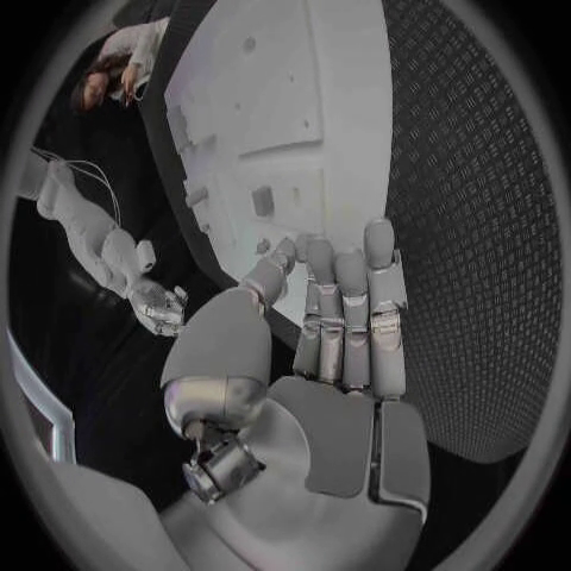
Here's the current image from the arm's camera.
(1) Tell me the distance from the viewpoint to the board located at (297, 107).
Solution: 3.7 inches.
(2) Can you tell how far the point at (407, 137) is from the camera?
Solution: 2.7 inches.
(3) From where this photo was taken, how far away is the point at (257, 176)?
Solution: 6.3 inches.
(4) Does the point at (212, 182) lie farther from the camera than the point at (219, 217)? (yes/no)
Solution: No.
(5) Looking at this photo, what's the depth of the point at (198, 169)?
Solution: 9.1 inches.
(6) between the point at (337, 175) and the point at (155, 342) which is further from camera
Solution: The point at (155, 342).
(7) The board located at (297, 107) from the point at (407, 137), distance?
Solution: 3.1 inches.
(8) how far the point at (198, 169) from the point at (155, 342)
Solution: 35.9 inches.
